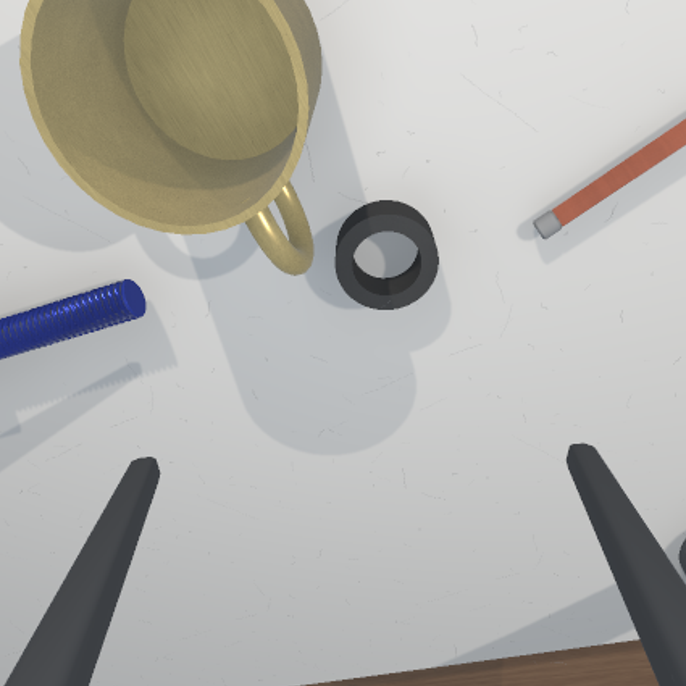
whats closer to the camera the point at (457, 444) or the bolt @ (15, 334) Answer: bolt @ (15, 334)
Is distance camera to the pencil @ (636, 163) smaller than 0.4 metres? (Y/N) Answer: Y
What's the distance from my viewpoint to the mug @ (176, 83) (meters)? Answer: 0.245
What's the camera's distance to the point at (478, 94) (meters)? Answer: 0.249
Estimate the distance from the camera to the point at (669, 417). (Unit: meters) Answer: 0.339
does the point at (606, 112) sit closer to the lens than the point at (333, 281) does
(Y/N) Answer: Y
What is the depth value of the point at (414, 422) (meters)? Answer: 0.344
